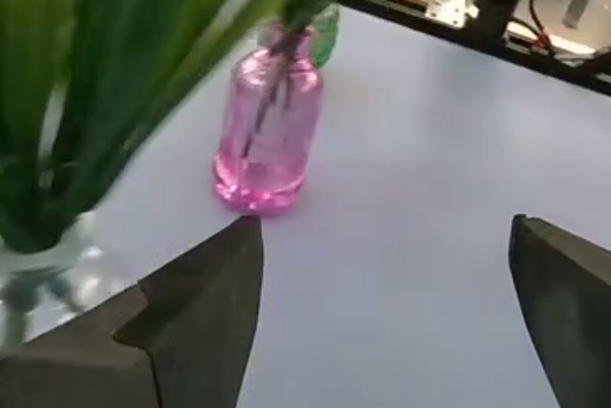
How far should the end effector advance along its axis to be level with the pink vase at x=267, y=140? ~22.5 centimeters
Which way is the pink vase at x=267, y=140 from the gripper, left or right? left
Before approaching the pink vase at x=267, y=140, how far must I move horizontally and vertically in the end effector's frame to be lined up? left: 5.7 centimeters / down: 5.8 centimeters
